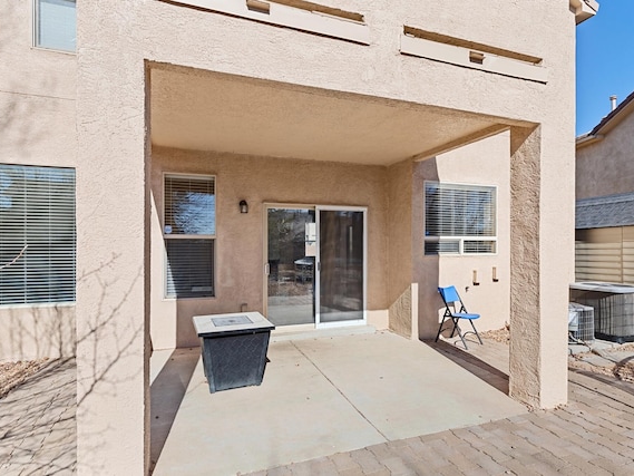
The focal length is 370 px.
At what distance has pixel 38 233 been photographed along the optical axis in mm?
5396

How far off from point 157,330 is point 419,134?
4.98 m

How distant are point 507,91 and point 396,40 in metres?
1.39

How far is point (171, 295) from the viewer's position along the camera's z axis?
598 centimetres

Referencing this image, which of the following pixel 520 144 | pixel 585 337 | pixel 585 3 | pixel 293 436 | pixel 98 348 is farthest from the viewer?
pixel 585 337

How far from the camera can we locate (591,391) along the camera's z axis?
4.40 metres

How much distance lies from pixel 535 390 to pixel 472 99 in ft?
10.2

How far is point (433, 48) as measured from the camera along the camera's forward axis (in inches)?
139

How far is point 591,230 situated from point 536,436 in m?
6.62

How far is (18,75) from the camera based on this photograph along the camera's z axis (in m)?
5.13

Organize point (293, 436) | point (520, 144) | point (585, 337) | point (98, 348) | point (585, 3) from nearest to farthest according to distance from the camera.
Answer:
point (98, 348) → point (293, 436) → point (520, 144) → point (585, 3) → point (585, 337)

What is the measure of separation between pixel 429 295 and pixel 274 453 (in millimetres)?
4559

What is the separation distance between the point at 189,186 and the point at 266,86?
3498 millimetres

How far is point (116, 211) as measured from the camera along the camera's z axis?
8.28 feet

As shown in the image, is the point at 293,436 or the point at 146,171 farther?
the point at 293,436

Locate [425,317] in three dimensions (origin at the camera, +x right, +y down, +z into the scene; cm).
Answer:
(200, 147, 685)

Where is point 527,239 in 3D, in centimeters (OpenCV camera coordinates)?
(229, 1, 404)

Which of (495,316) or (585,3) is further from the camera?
(495,316)

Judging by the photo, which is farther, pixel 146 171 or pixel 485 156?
pixel 485 156

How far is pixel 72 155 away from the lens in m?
5.44

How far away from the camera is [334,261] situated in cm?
695

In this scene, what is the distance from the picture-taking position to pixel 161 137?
5.30m

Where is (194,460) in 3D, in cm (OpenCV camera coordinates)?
(-100, 181, 299)
